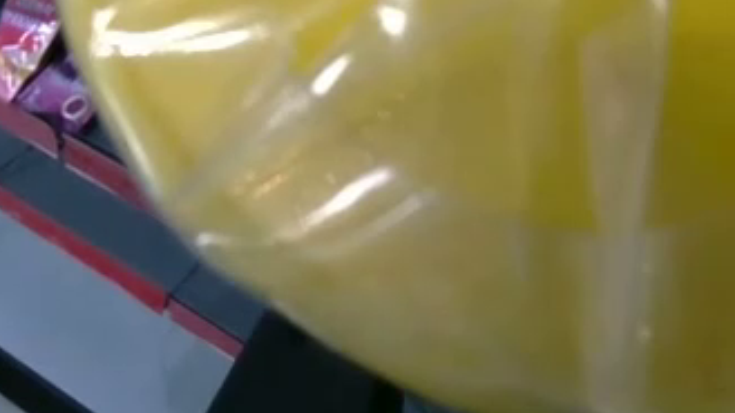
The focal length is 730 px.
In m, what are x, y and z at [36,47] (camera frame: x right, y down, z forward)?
(-0.410, -0.202, 0.978)

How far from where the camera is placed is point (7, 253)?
4.845 feet

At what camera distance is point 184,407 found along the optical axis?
1.27 meters

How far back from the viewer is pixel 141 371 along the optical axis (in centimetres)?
131.4

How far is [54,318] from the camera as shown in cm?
139.6

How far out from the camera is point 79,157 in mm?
927

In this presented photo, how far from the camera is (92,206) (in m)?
1.37

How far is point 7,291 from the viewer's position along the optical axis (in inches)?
56.77

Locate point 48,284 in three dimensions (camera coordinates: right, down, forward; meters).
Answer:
(-0.564, 0.136, 1.428)

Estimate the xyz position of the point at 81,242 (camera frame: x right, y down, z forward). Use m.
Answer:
(-0.484, 0.058, 1.356)

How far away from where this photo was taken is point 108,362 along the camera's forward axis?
1.34 metres

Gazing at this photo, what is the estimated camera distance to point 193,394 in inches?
50.21
